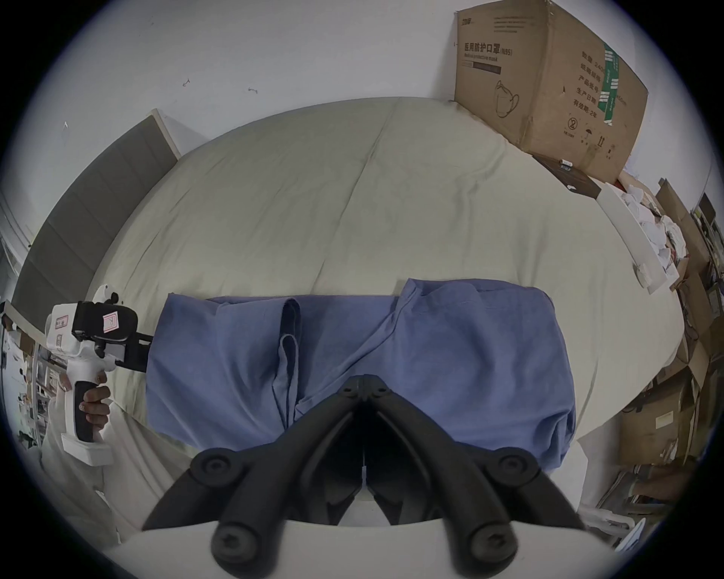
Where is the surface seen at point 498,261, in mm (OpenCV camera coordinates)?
(159, -33, 216)

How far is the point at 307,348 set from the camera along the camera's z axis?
182mm

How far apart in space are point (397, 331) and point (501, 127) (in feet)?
2.37

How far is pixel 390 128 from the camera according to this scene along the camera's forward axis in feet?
1.45

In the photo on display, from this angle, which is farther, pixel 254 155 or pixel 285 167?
pixel 254 155

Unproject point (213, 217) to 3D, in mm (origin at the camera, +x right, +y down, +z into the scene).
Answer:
(-270, -132, 318)

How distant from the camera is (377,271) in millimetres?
223

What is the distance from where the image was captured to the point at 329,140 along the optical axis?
0.42m

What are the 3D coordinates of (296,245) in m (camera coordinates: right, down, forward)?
(-0.080, -0.054, 0.253)

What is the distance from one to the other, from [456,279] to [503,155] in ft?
1.33

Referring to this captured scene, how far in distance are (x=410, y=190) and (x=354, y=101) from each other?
29.66 inches

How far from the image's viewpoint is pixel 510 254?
21.9cm

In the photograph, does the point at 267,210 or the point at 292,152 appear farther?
the point at 292,152

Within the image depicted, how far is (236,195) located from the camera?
34.4cm

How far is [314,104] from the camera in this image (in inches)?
28.65

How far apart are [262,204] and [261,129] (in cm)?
60.4

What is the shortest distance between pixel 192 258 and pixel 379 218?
0.969ft

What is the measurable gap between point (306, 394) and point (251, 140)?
30.69 inches

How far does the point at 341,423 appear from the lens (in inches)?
2.63

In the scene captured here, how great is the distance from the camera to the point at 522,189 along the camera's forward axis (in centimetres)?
28.7

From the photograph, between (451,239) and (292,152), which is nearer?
(451,239)

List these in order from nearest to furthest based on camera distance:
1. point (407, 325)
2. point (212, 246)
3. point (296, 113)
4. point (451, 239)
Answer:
point (407, 325), point (451, 239), point (212, 246), point (296, 113)

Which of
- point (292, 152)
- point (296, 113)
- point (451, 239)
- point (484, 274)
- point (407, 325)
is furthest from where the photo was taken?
point (296, 113)
